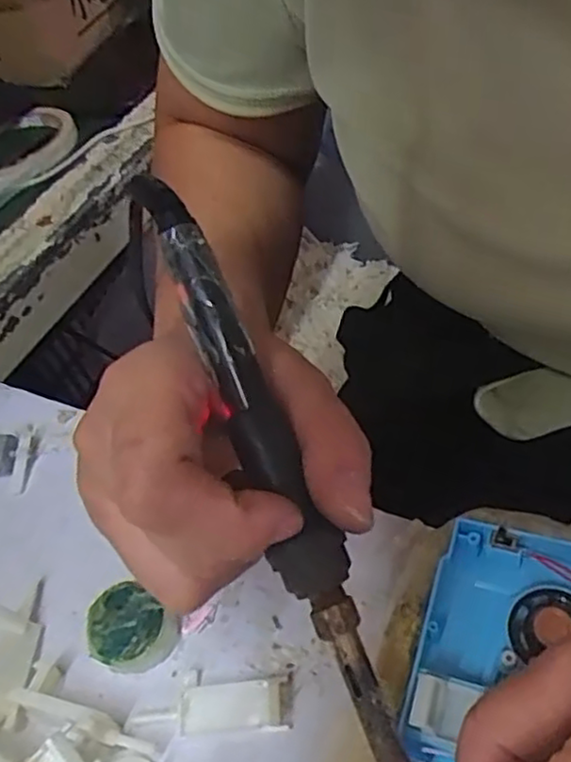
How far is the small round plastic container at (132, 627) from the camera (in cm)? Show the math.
Edges: (85, 627), (180, 627)
True size ≈ 3.8 cm
Size in pixels = 180 − 85 = 95 px
Focal length ≈ 680 px
Depth = focal length × true size ÷ size in pixels = 680 × 3.8 ÷ 95 = 27.2 cm
